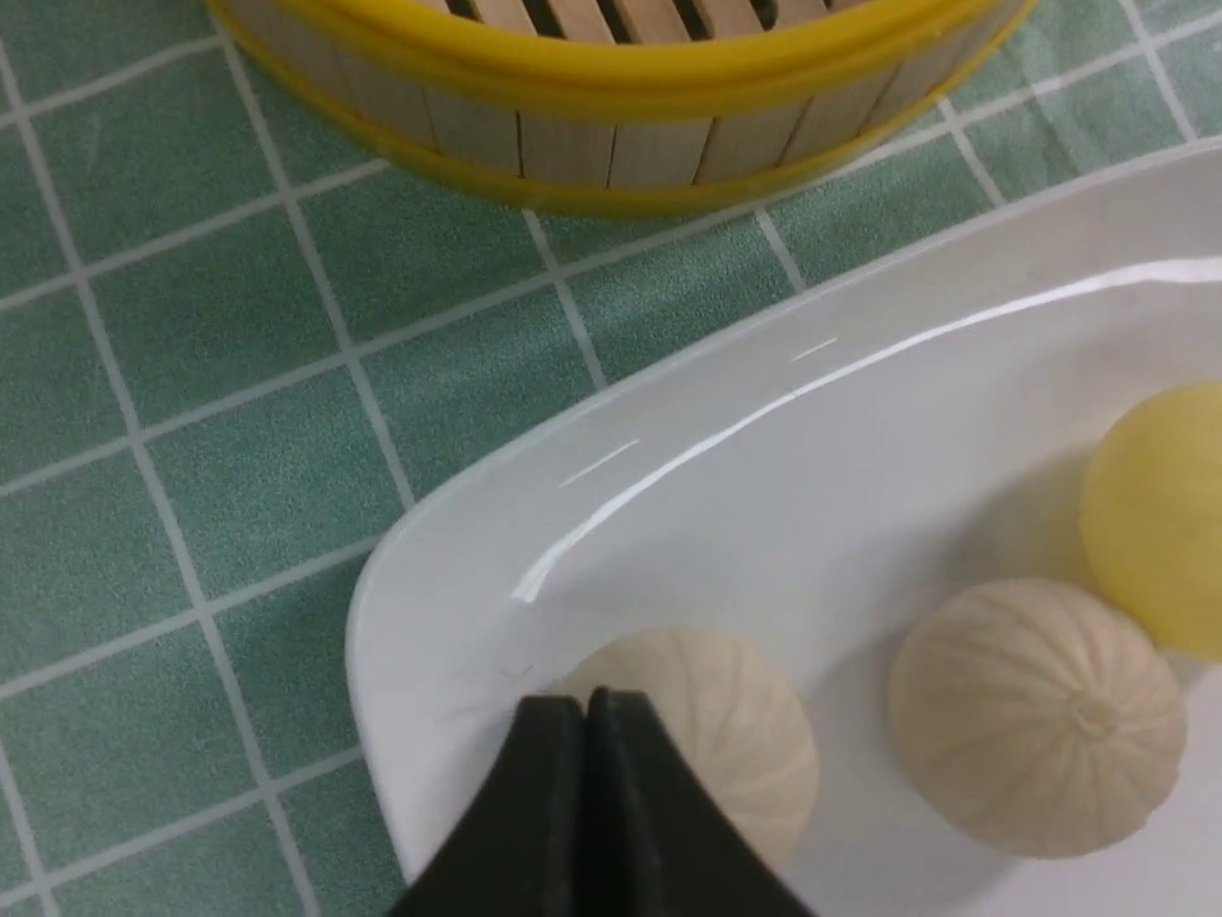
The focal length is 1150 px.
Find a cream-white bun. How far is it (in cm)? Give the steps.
Location: (741, 725)
Endpoints: (615, 643), (816, 799)
Size in pixels = sqrt((816 - 615)^2 + (799 - 643)^2) = 254 px
True size: about 4.7 cm
Depth = focal length * true size / size in pixels = 1150 * 4.7 / 254 = 21.3 cm
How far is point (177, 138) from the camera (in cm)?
25.7
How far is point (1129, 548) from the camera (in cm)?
21.0
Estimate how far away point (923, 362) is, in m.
0.243
